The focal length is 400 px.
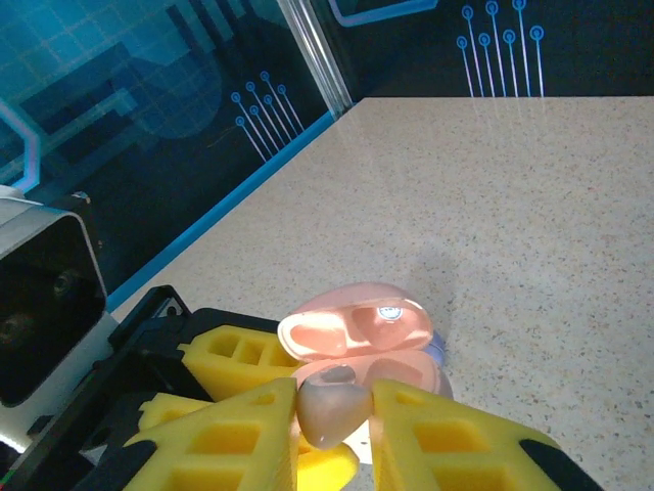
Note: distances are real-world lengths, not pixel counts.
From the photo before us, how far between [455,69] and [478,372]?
0.494 m

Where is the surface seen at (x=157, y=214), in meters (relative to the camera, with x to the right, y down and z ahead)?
(-0.309, -0.064, 0.722)

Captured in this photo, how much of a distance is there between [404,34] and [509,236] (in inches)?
16.68

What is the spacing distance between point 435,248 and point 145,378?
0.340 m

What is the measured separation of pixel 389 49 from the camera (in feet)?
2.257

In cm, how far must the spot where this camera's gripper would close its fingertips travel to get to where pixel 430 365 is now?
2.9

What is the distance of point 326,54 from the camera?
2.616 feet

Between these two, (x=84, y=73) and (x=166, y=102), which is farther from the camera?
(x=166, y=102)

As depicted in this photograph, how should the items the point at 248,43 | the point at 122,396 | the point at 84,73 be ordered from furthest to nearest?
the point at 248,43 > the point at 84,73 > the point at 122,396

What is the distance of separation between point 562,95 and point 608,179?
19.5 centimetres

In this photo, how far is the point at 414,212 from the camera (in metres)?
0.487

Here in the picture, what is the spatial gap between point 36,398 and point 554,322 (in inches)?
12.99

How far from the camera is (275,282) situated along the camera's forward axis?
0.506 m

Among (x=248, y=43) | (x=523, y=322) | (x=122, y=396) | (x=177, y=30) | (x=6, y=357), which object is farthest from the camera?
(x=248, y=43)

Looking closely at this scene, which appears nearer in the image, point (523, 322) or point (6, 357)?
point (6, 357)

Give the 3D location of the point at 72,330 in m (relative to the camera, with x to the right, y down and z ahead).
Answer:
(-0.077, 0.024, 0.120)

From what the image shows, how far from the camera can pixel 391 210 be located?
20.05 inches

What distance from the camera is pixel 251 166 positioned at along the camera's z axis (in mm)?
808

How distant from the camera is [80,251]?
116mm

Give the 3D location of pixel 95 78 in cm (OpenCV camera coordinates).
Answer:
(-35.9, -26.4, 61.0)

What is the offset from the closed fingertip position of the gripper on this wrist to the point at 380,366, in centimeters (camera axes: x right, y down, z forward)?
(1.3, -0.2, 1.9)

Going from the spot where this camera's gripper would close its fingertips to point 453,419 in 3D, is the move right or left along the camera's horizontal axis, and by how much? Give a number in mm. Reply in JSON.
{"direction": "right", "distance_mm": 21}

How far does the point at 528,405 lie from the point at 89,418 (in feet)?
0.893

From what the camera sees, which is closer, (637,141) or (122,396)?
(122,396)

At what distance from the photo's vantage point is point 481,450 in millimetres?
64

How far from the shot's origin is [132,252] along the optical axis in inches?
28.03

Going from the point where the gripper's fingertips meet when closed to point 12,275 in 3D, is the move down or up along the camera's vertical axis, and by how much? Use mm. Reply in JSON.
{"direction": "up", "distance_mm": 28}
